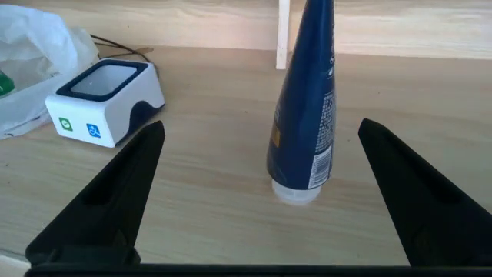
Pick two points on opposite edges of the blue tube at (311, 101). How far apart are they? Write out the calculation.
True size ≈ 3.6 cm
Endpoints: (279, 99), (335, 104)
Size in pixels = √((335 - 279)² + (104 - 99)²) = 56 px
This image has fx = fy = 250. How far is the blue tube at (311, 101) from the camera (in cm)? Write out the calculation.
Depth = focal length × true size / size in pixels = 250 × 3.6 / 56 = 16.1 cm
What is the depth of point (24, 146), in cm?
32.4
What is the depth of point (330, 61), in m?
0.133
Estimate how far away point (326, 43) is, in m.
0.125
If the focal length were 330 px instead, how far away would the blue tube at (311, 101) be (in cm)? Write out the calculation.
Depth = focal length × true size / size in pixels = 330 × 3.6 / 56 = 21.2 cm
